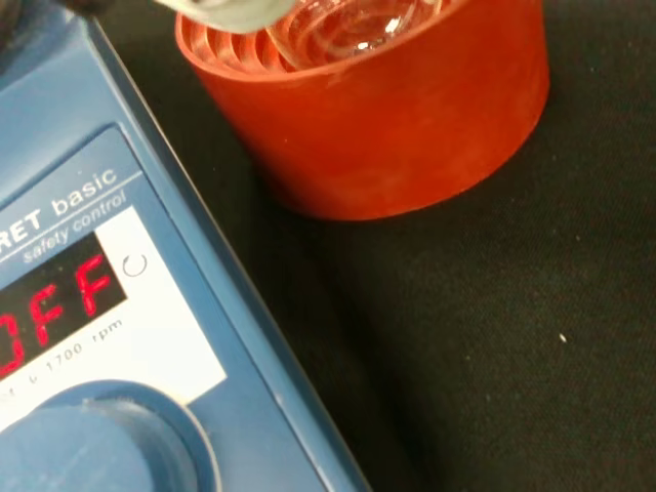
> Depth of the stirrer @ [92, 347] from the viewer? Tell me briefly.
Roughly 10.9 cm from the viewpoint.
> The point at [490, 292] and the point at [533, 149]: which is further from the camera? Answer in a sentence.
The point at [533, 149], it's more distant.
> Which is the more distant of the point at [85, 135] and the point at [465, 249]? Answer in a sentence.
The point at [465, 249] is further.
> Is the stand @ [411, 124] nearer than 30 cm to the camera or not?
Yes.
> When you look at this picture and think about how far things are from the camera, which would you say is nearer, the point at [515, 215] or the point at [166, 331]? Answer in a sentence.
Pretty sure it's the point at [166, 331].
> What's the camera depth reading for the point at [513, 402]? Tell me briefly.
12.6 cm.
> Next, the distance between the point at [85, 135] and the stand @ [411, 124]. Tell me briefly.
Roughly 7.0 cm.
